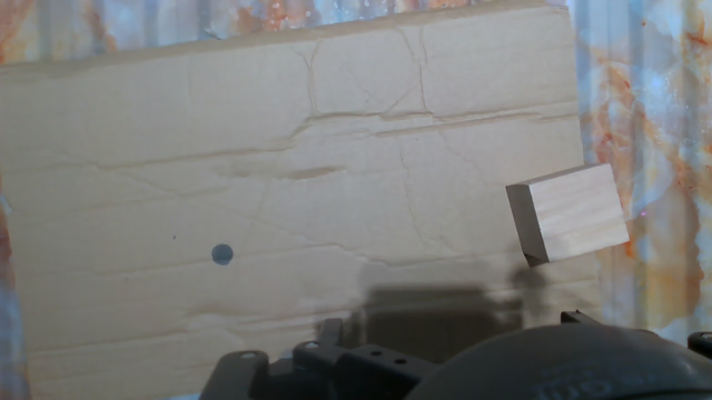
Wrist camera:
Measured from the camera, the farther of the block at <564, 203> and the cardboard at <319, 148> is the cardboard.
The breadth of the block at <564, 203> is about 8 cm.
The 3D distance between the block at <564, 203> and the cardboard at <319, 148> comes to 20 cm.
